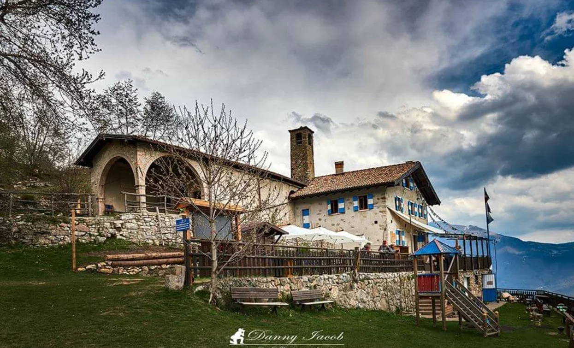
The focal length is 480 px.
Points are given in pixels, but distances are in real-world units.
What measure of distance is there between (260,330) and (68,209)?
567 inches

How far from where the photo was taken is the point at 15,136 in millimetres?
20891

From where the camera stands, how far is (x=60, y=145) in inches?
1026

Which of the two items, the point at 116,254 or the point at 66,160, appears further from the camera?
the point at 66,160

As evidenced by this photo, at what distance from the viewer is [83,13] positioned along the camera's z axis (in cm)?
1074

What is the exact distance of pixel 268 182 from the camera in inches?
1195

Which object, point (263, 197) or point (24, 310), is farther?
point (263, 197)

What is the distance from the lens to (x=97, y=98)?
11.4 meters

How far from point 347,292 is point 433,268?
11.0m

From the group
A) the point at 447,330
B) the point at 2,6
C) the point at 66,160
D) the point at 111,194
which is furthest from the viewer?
the point at 66,160

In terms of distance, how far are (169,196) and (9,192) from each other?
8.83 m

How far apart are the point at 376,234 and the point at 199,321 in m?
21.9

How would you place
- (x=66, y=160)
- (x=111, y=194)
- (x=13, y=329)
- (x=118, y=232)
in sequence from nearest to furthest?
(x=13, y=329) → (x=118, y=232) → (x=111, y=194) → (x=66, y=160)

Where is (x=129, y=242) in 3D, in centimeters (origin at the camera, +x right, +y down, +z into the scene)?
(-648, 280, 1981)

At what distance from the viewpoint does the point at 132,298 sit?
10.7 meters

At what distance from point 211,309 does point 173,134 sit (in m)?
4.95

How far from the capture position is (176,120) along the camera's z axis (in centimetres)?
1357

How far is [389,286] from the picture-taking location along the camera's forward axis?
21.1 meters

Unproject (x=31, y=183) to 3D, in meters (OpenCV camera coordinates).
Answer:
(-15.01, 0.54, 28.34)

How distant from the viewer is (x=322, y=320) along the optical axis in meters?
13.1

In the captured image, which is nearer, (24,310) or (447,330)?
(24,310)

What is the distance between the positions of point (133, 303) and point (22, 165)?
2204cm

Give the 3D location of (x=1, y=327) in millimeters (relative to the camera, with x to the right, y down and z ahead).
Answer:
(-4855, 2619, 8203)
